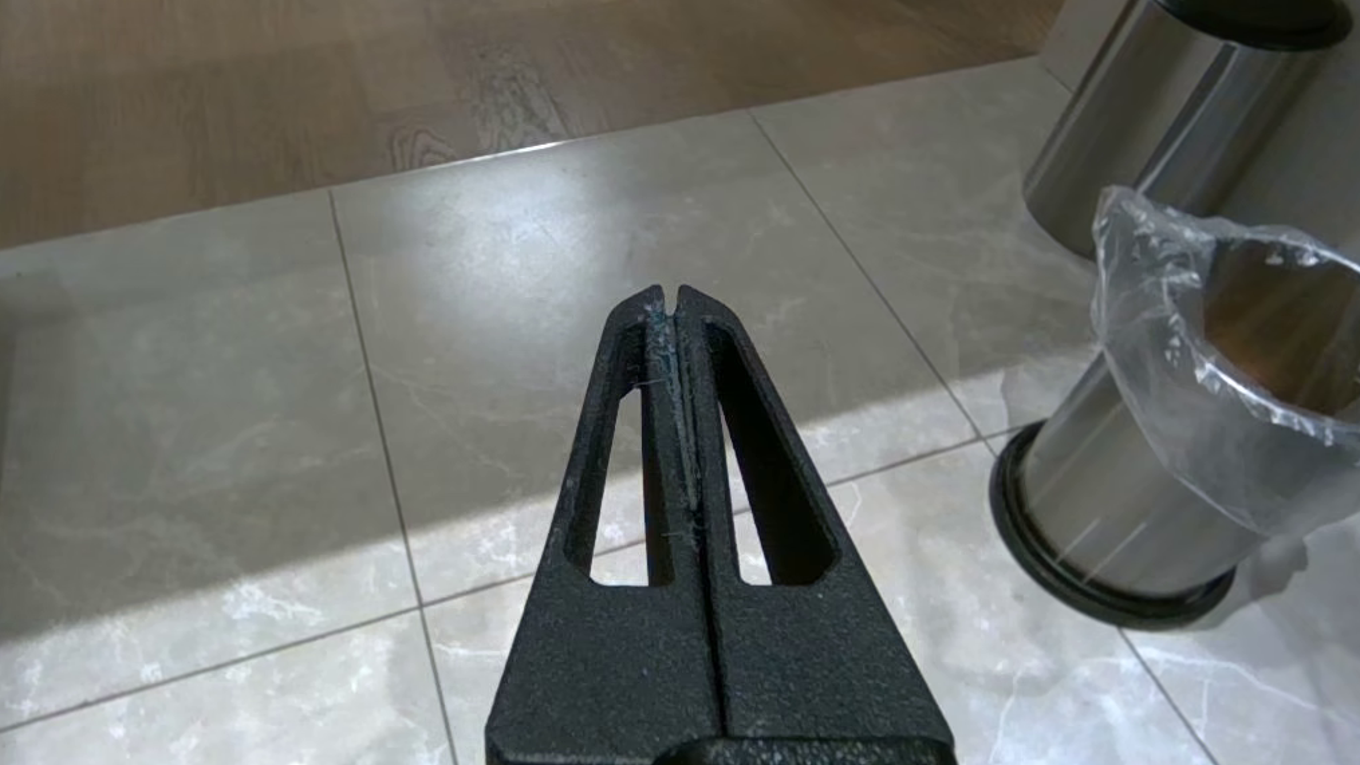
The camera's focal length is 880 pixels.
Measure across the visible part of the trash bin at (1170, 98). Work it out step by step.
Actual size: about 20.7 cm
Opposite edges: (1102, 47), (1250, 157)
Size in pixels = sqrt((1250 - 1102)^2 + (157 - 47)^2) = 184 px
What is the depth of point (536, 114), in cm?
130.9
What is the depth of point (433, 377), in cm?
97.9
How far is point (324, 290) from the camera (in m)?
1.058
